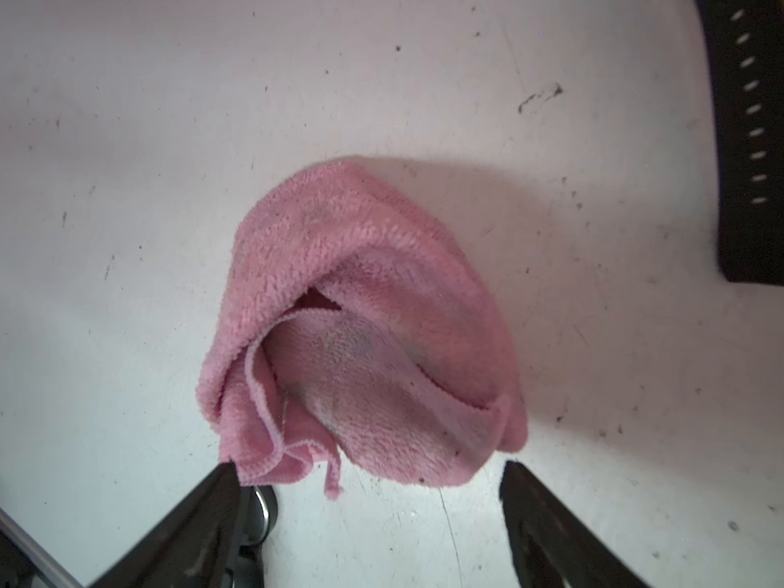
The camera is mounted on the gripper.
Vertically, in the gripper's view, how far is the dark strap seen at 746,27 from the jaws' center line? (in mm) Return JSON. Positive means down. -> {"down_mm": -112}
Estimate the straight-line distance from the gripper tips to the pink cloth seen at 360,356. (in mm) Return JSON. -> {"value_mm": 49}
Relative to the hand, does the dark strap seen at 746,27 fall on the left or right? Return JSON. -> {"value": "right"}
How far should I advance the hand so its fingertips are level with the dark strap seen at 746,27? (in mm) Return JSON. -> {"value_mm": 69}
